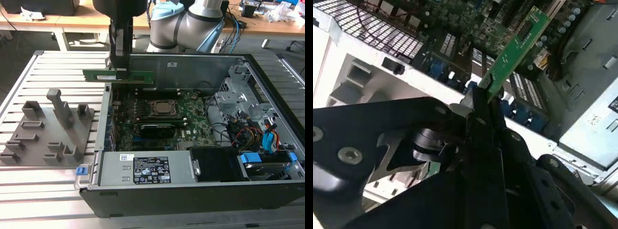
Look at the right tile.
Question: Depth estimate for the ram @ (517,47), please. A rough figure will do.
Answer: 16 cm

